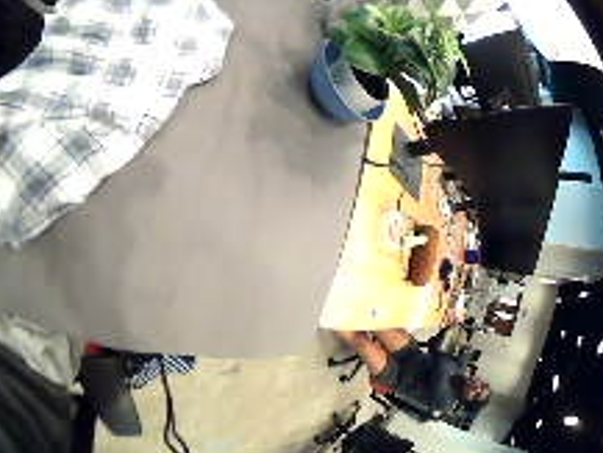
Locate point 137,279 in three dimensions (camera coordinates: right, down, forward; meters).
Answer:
(-0.180, 0.060, 0.189)

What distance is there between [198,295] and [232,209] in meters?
0.118

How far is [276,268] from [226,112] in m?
0.229

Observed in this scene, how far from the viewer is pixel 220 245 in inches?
9.99

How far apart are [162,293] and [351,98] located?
38.3 centimetres

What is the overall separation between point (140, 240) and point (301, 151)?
0.864 feet

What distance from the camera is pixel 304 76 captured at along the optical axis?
342mm

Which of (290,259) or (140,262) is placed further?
(290,259)

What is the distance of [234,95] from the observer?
10.28 inches

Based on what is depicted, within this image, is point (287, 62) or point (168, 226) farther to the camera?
point (287, 62)

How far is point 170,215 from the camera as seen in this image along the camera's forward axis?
0.703 feet

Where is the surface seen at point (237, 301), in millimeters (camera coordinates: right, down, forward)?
(-83, 102, 268)

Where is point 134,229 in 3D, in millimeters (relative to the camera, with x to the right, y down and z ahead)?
(-180, 2, 188)

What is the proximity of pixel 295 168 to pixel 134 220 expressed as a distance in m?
0.236

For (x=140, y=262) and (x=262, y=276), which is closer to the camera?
(x=140, y=262)

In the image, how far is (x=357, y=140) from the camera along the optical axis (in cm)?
42.5

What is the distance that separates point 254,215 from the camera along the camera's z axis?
0.926 feet

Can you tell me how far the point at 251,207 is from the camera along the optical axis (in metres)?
0.280

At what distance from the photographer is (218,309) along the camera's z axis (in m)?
0.251

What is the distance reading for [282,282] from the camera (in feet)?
1.029

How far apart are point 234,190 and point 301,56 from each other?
29.6 cm
